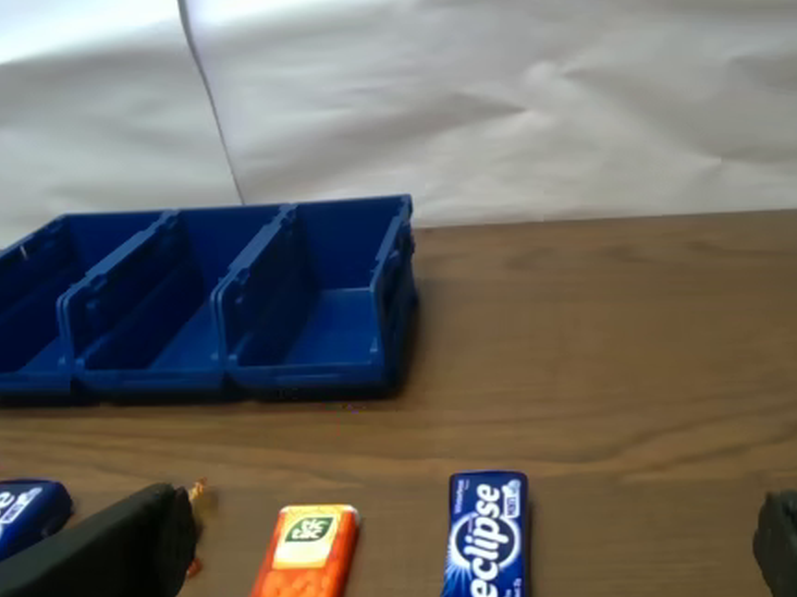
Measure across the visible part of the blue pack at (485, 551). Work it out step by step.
Actual size ≈ 3.3 cm
Edges: (448, 551), (527, 551)
Size in the image = 527 - 448 = 79 px
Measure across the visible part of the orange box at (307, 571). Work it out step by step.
Actual size ≈ 3.8 cm
Edges: (265, 560), (344, 581)
Size in the image = √((344 - 265)² + (581 - 560)²) = 82 px
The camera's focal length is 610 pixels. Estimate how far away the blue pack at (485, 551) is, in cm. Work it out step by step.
Depth = focal length × actual size / size in the image = 610 × 3.3 / 79 = 25.5 cm
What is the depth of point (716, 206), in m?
0.601
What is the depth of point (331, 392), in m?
0.391
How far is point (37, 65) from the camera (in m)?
0.548
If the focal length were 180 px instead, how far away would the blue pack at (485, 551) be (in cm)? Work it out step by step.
Depth = focal length × actual size / size in the image = 180 × 3.3 / 79 = 7.5 cm
